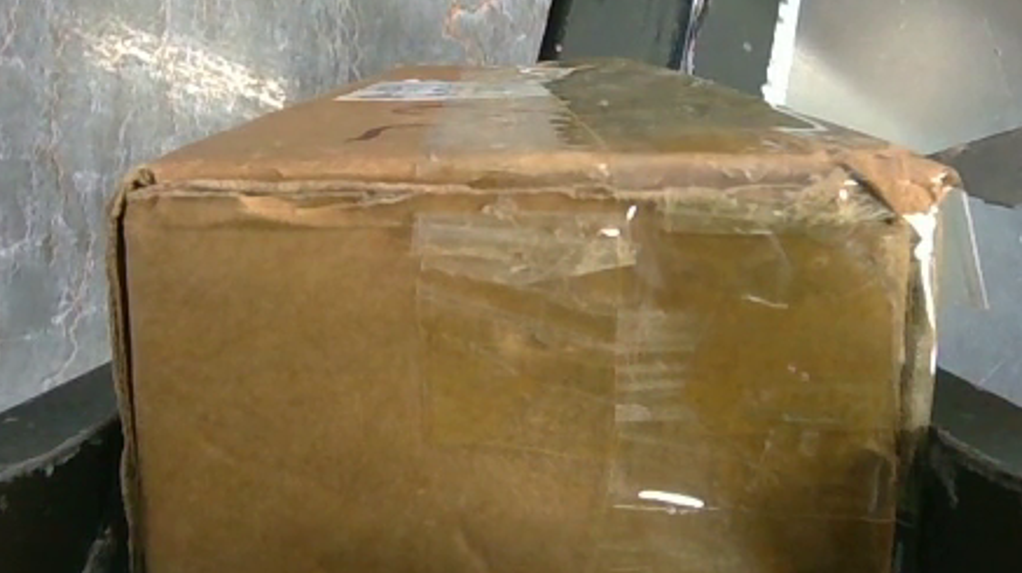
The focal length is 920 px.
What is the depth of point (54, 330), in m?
0.262
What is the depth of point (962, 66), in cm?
52.1
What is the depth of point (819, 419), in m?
0.079
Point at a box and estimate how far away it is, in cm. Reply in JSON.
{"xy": [518, 401], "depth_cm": 7.8}
